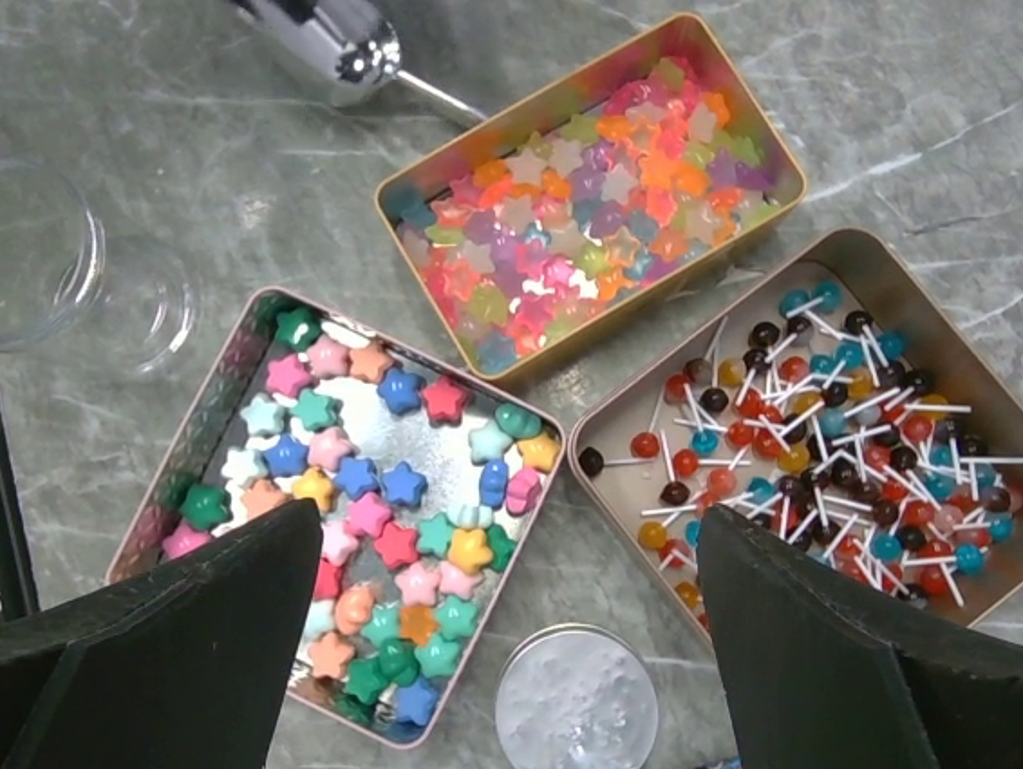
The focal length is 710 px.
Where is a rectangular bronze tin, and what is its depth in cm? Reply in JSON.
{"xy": [685, 37], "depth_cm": 36.8}
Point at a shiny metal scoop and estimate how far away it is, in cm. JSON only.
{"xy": [340, 46], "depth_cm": 36.3}
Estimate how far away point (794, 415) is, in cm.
37.2
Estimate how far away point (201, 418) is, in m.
0.352
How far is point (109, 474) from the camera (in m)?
0.388
